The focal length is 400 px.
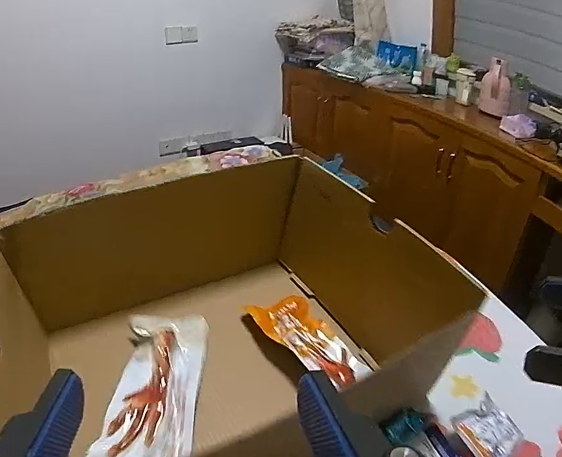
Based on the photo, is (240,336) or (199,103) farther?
(199,103)

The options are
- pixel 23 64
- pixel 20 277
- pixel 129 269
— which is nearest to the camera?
pixel 20 277

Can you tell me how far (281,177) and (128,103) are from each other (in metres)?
1.718

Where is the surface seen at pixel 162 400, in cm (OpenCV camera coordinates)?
(-8.6, 12.9, 27.0)

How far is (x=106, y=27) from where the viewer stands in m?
1.587

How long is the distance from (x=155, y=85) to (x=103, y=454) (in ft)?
6.352

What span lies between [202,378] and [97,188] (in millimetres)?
1044

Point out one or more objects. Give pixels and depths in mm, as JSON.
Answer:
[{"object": "white pack", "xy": [153, 407], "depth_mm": 262}, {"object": "cardboard box", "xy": [390, 264], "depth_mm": 322}, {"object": "orange pack", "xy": [302, 338], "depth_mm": 340}]

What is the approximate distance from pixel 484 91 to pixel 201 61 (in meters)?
1.372

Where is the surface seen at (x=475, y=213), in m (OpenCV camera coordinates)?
(0.730, -0.070, 1.367)

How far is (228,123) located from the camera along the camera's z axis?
220.6cm

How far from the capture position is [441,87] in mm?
1655

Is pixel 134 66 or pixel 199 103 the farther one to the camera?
pixel 199 103

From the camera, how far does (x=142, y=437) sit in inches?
9.46

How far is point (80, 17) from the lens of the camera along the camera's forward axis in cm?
149.8

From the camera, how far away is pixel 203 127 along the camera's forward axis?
84.09 inches

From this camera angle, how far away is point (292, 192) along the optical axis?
418 millimetres

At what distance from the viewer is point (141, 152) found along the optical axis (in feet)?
6.568
